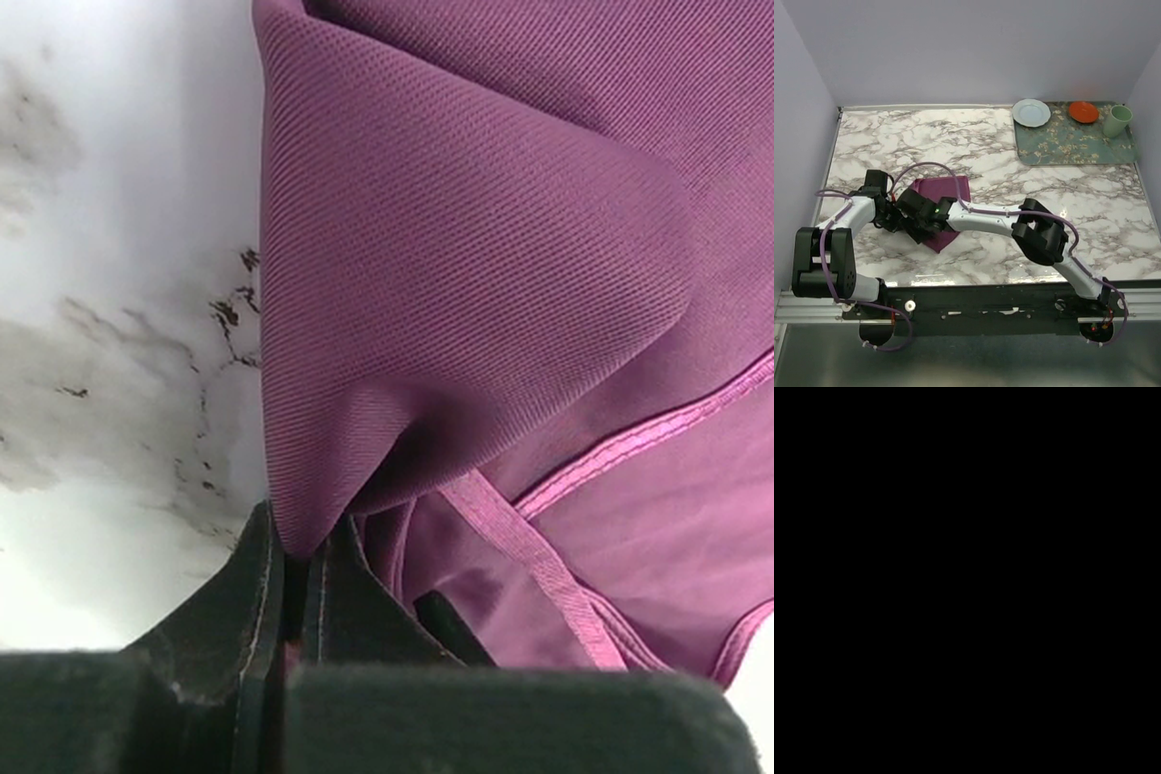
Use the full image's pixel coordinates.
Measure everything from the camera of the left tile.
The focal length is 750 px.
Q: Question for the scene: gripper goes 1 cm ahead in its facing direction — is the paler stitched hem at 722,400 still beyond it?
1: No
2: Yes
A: 2
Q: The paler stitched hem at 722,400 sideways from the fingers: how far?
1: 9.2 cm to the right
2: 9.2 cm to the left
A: 1
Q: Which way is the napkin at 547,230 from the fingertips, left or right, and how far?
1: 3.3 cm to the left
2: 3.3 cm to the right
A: 2
